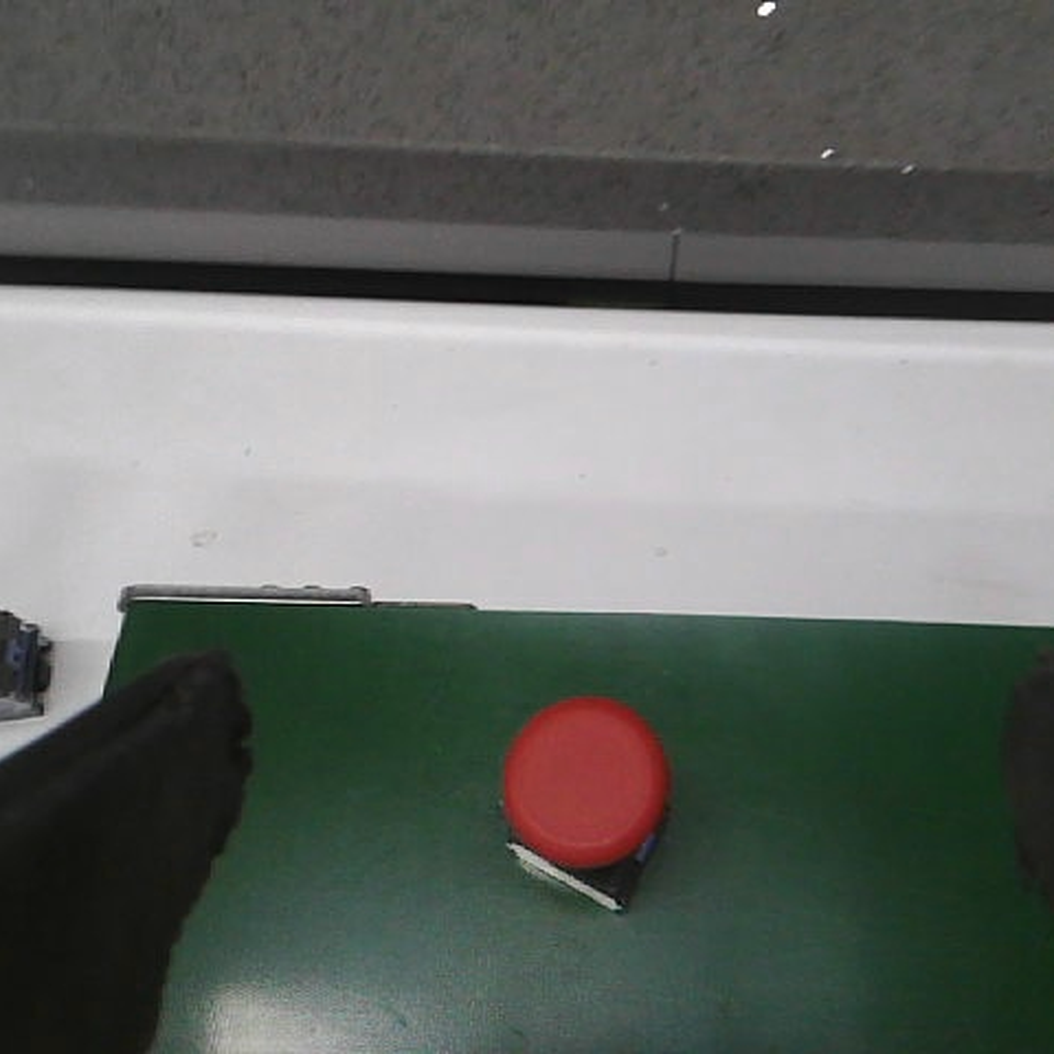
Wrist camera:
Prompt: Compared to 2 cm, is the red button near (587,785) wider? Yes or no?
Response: yes

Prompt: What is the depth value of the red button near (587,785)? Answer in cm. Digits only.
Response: 26

